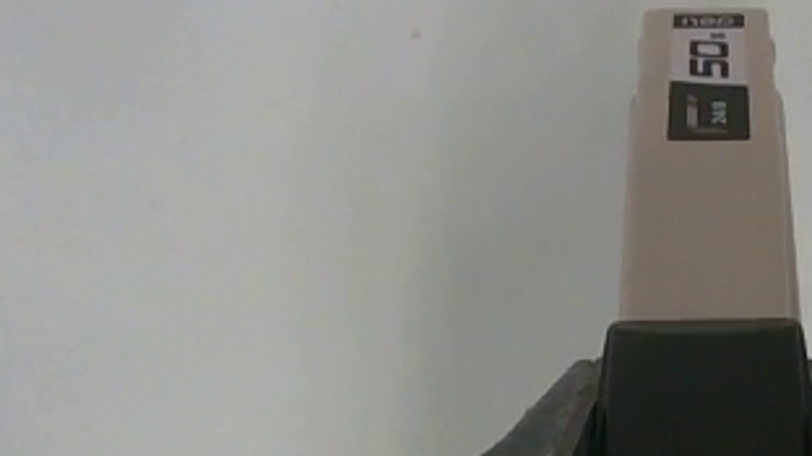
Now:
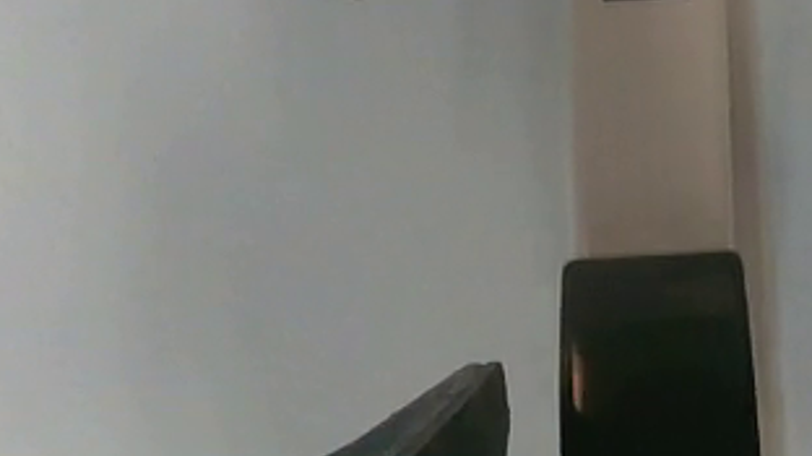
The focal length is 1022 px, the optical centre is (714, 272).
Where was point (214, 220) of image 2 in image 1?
[314, 185]
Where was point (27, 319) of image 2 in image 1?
[185, 258]
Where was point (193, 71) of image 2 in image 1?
[308, 89]
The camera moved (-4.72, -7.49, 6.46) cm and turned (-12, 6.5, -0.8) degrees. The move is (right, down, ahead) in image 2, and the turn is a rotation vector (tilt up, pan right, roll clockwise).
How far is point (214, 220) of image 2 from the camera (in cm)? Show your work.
Same point in image 1: (314, 185)
Lens distortion: small
Without the rotation = (314, 185) rotated by (12, -6.5, 0.8) degrees = (155, -56)
Parallax in y = -56 − 220 = -276 px
Pixels from centre = -56 − 272 = -328 px
Depth = (focal length × move down − pixels from centre × move ahead) / parallax = (1022 × (-7.49) − (-328) × 6.46) / (-276) = (-7654.78 − (-2118.88)) / (-276) = -5535.9 / (-276) = 20.1 cm
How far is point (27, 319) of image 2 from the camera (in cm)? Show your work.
Same point in image 1: (185, 258)
Lens distortion: too large to triangulate
Depth by eye ≈ 20.3 cm
